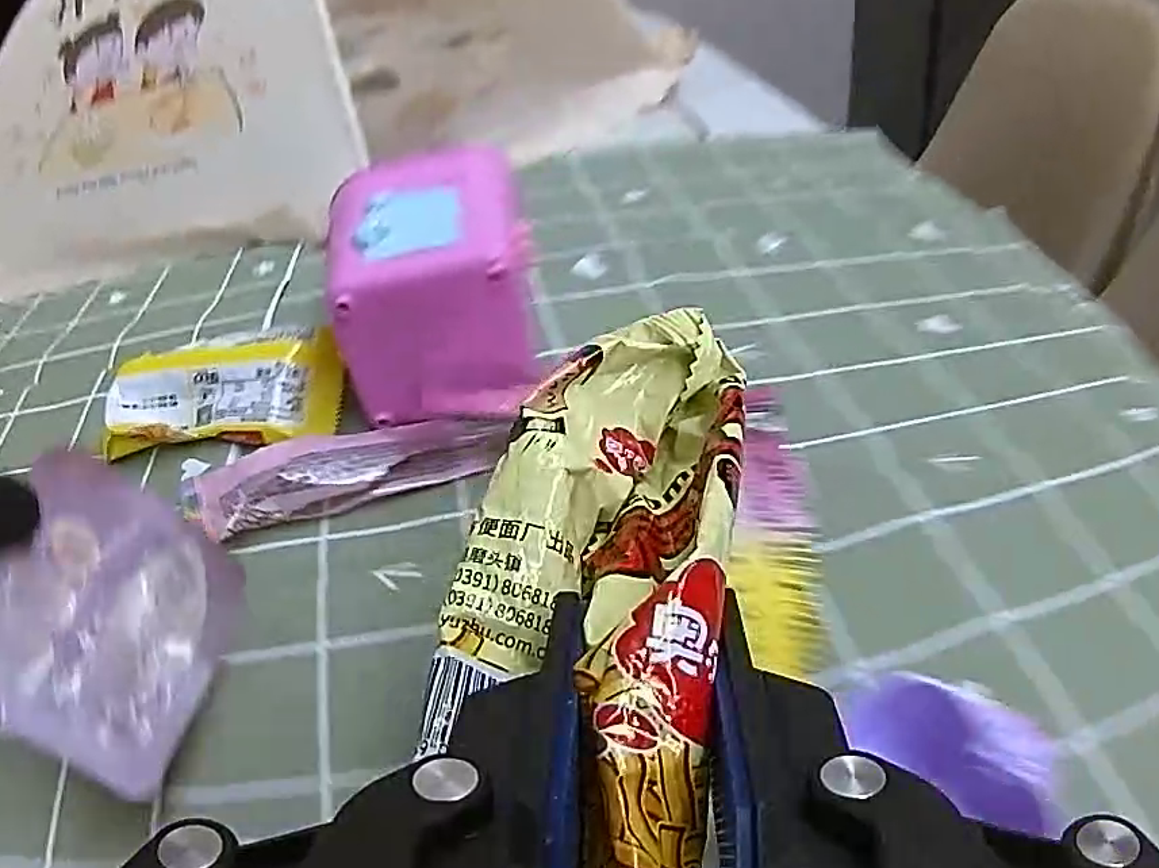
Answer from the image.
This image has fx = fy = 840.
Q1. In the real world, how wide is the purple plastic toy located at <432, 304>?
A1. Approx. 7.1 cm.

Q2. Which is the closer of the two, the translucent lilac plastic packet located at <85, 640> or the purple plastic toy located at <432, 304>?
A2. The translucent lilac plastic packet.

